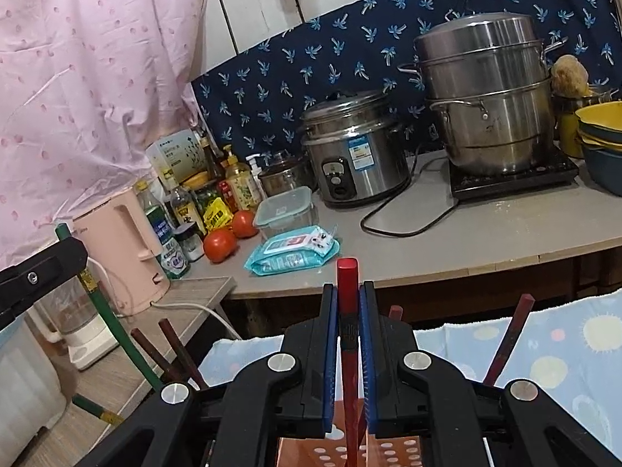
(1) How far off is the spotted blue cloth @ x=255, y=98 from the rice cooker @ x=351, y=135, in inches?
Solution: 20.2in.
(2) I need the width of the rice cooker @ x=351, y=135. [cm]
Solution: 23.5cm.
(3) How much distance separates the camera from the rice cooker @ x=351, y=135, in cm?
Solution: 78.7cm.
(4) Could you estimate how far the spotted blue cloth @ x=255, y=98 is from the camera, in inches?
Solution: 44.1in.
